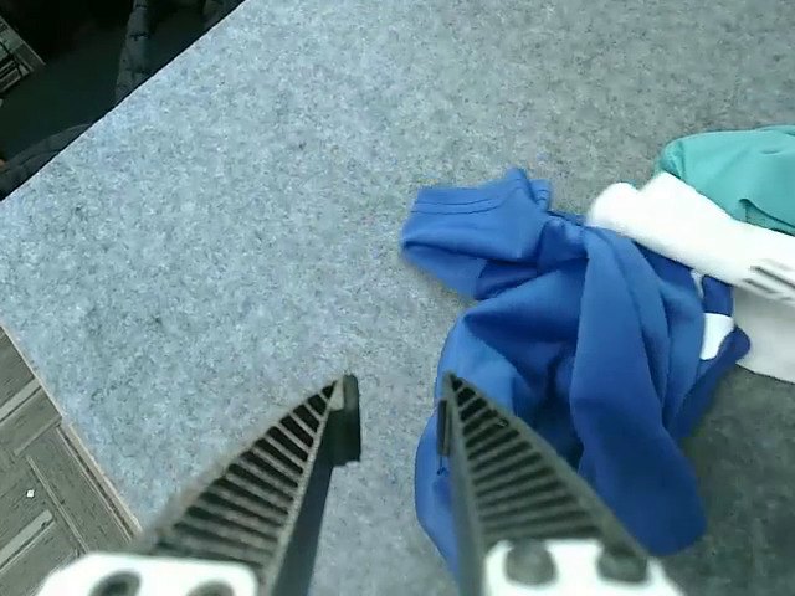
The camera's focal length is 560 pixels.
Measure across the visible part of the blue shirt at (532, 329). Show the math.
Real span ≈ 17.6 cm
Edges: (403, 255), (695, 423)
Apparent span = √((695 − 403)² + (423 − 255)²) = 337 px
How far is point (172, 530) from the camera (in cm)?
8.4
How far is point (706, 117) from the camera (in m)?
0.340
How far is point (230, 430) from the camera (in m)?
0.315
